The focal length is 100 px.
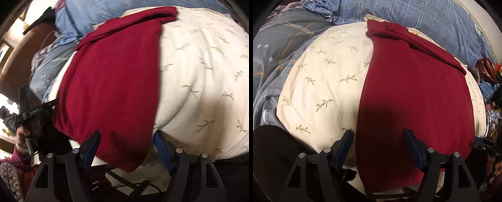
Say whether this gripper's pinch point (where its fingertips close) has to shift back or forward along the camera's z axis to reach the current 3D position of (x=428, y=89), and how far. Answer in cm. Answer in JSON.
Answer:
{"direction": "forward", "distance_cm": 3.8}

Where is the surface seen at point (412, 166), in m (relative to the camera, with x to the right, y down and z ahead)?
(0.045, 0.081, 0.103)

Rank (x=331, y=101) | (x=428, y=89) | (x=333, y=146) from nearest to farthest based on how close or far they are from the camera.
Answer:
(x=333, y=146) → (x=331, y=101) → (x=428, y=89)

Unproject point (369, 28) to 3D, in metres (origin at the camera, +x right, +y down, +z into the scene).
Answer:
(-0.023, -0.211, 0.204)

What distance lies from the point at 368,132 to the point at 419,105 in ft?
0.275

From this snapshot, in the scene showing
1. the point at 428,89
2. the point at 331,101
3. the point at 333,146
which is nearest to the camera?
the point at 333,146

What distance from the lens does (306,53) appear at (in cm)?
15.2

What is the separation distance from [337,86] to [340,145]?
8.5 cm

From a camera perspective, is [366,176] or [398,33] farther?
[398,33]

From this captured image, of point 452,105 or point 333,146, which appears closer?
point 333,146

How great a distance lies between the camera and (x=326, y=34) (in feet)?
0.726

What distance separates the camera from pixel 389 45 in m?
0.191

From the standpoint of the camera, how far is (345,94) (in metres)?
0.129

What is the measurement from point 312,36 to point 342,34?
140 mm

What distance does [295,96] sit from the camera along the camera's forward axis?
10.8 centimetres

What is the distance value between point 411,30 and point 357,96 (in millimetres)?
488

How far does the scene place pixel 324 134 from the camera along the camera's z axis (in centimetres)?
10.9

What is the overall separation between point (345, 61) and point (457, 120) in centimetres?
24.9

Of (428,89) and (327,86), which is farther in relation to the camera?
(428,89)

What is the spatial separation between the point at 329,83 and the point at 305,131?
3.11 inches

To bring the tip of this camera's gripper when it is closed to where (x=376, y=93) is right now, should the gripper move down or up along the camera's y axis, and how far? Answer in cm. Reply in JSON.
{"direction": "up", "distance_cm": 5.1}

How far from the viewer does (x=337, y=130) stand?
11.5 cm

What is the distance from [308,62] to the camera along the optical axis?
0.457 feet

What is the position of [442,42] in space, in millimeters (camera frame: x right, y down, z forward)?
(410, -399, 415)

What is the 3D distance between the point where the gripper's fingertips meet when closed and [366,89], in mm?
58

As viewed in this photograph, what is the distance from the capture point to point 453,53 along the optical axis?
0.451 metres

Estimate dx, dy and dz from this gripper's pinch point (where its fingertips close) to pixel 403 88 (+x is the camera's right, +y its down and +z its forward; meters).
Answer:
(0.039, -0.060, 0.014)
